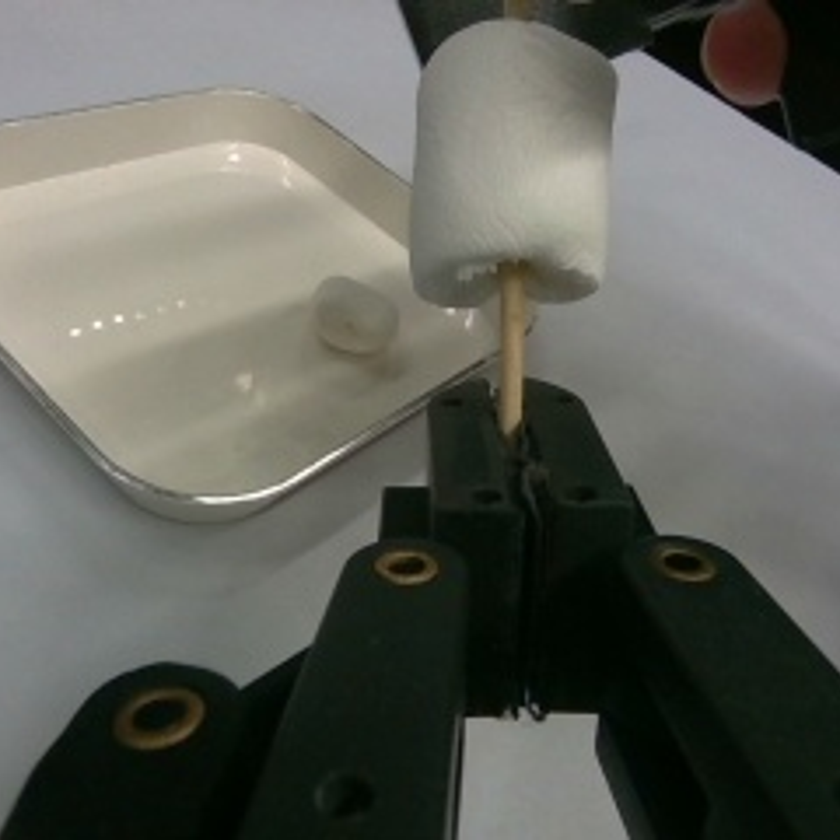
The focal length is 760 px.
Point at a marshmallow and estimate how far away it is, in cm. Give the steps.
Location: (512, 162)
Edge pixels: (413, 158), (605, 170)
Size in pixels = √((605 - 413)² + (170 - 158)²) = 192 px
Actual size ≈ 2.8 cm
Distance = focal length · actual size / size in pixels = 760 · 2.8 / 192 = 11.1 cm
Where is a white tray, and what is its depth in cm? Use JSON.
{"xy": [1, 148], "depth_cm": 22.6}
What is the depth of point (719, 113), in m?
0.475
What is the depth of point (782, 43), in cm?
15.5
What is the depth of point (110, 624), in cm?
15.6
